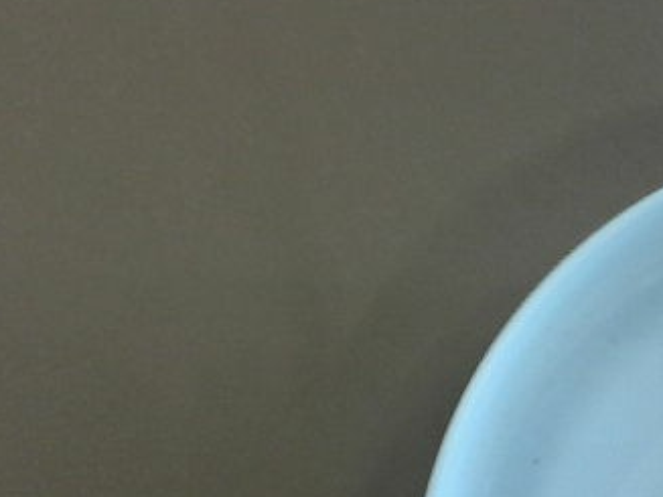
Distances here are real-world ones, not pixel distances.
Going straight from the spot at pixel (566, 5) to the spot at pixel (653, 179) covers 1.4 inches.
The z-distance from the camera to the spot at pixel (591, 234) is 6.7 inches.
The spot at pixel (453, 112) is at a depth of 6.7 inches.
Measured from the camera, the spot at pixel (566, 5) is 6.8 inches away.
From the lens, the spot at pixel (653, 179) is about 6.8 inches away.
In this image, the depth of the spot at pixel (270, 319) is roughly 6.5 inches.
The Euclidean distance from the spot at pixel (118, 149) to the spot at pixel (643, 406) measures 4.0 inches.
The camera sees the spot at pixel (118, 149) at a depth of 6.6 inches.
